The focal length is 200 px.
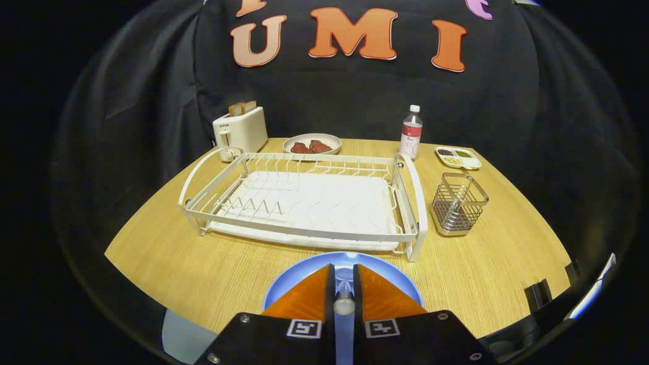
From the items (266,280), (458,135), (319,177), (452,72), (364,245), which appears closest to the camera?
(266,280)

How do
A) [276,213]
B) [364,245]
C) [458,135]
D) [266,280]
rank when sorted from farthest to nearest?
1. [458,135]
2. [276,213]
3. [364,245]
4. [266,280]

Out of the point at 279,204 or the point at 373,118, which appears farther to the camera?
the point at 373,118

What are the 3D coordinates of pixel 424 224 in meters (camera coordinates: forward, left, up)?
(0.228, -0.125, -0.061)

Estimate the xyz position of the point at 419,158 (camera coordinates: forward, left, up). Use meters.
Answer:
(0.604, -0.308, 0.090)

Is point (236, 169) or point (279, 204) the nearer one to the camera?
point (279, 204)

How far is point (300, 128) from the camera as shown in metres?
0.868

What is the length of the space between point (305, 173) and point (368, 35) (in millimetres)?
664

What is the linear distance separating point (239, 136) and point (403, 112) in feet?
2.061

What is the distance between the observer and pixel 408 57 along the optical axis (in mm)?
596

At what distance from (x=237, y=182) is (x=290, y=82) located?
54.8cm

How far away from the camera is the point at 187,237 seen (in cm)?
31.7

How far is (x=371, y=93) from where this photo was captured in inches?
28.39

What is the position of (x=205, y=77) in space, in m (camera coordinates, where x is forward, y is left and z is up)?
(0.750, 0.615, 0.599)

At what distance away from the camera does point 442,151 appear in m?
0.622

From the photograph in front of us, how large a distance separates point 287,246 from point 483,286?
1.089ft

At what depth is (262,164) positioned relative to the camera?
1.954ft

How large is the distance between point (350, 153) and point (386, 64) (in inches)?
17.62

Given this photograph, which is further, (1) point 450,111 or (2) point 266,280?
(1) point 450,111

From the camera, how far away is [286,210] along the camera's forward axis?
1.313 ft

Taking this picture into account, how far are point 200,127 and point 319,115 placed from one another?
2.082 ft

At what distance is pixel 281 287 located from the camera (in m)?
0.219

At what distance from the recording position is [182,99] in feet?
2.372
